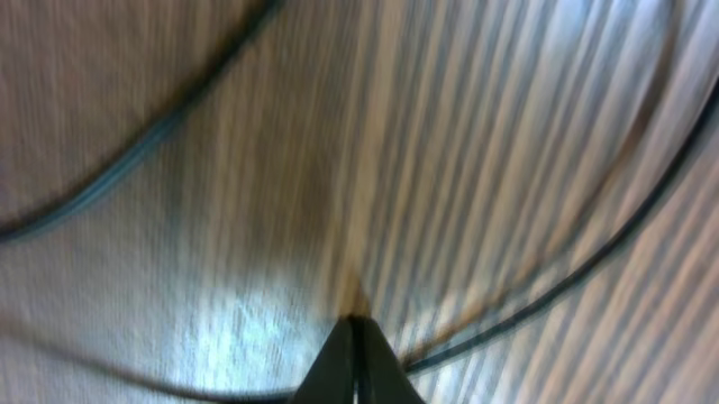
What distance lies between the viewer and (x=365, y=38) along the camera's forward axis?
73 millimetres

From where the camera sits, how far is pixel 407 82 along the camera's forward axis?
76 millimetres

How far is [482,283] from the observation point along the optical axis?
3.70 inches

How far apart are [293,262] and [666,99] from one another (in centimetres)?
9.3

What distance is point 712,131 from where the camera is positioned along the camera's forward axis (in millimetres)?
83

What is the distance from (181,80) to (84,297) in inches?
2.34

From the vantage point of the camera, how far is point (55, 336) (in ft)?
0.299

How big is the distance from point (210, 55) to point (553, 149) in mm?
76

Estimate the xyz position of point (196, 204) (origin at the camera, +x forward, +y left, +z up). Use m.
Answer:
(0.082, 0.036, -0.001)

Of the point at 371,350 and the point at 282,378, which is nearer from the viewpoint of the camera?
the point at 371,350

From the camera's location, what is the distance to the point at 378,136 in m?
0.079

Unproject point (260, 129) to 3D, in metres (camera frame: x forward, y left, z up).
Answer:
(0.077, 0.020, 0.015)

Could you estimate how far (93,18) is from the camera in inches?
2.69

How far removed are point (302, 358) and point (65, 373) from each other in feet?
0.205

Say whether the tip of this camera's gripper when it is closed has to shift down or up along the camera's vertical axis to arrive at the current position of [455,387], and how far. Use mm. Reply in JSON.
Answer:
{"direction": "down", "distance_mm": 19}

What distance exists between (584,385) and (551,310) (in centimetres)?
3.2

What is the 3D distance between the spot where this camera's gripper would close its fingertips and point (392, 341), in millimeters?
11

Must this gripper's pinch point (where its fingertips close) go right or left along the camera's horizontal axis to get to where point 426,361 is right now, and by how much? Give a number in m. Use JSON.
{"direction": "right", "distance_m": 0.020}

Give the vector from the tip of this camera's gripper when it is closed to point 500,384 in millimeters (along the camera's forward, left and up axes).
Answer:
(11, -42, -19)

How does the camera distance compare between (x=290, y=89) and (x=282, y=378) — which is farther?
(x=282, y=378)

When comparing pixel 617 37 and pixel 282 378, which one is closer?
pixel 617 37

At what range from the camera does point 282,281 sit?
9.0 cm

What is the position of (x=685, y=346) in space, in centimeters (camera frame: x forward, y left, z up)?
(10.6, -9.7, -4.3)

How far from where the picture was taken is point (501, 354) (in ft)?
0.335

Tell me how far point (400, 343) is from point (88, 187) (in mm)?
84
